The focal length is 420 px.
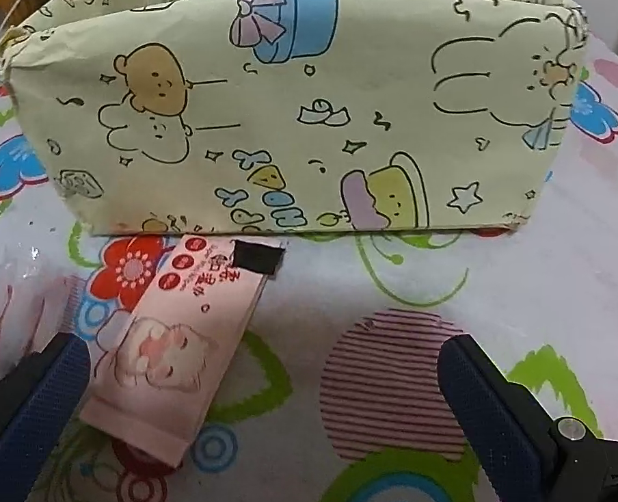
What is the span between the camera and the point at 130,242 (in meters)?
0.171

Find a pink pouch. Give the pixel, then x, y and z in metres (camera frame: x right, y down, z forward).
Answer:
(174, 351), at (-0.043, 0.033, 0.129)

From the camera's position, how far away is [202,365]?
125mm

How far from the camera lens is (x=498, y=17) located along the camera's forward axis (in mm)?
93

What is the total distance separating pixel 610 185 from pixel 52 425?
0.849 feet

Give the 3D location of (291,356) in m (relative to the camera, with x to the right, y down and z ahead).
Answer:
(-0.005, 0.036, 0.140)

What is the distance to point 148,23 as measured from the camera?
93 millimetres

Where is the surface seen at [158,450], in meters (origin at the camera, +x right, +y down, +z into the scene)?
(-0.043, 0.060, 0.110)

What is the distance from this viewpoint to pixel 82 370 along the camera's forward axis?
0.327 ft

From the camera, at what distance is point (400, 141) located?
0.128 m

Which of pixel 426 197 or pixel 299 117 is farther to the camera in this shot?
pixel 426 197

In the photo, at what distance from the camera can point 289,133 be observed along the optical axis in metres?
0.124

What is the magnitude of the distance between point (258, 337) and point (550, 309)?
0.113m

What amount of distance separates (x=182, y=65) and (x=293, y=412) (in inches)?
4.26

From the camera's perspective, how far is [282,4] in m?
0.092

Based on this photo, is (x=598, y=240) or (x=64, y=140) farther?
(x=598, y=240)

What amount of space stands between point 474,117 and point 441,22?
0.035 metres

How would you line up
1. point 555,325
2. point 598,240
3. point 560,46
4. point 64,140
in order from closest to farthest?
point 560,46 < point 64,140 < point 555,325 < point 598,240
